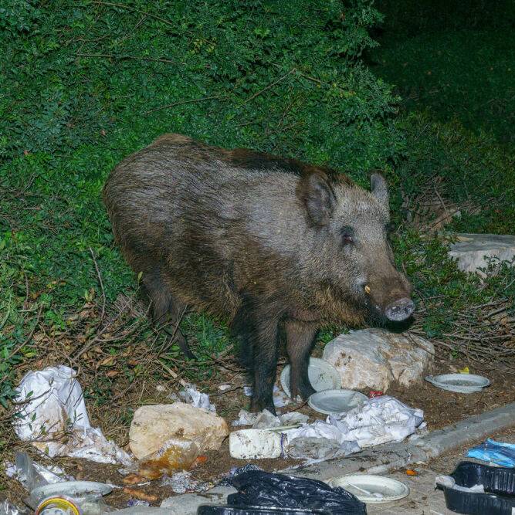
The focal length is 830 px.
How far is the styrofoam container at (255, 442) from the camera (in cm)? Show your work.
Opposite edges: (228, 443), (282, 443)
Physical size ≈ 34.1 cm
Apparent size = 282 − 228 = 54 px
Depth = focal length × physical size ÷ apparent size = 830 × 34.1 ÷ 54 = 524.1 cm
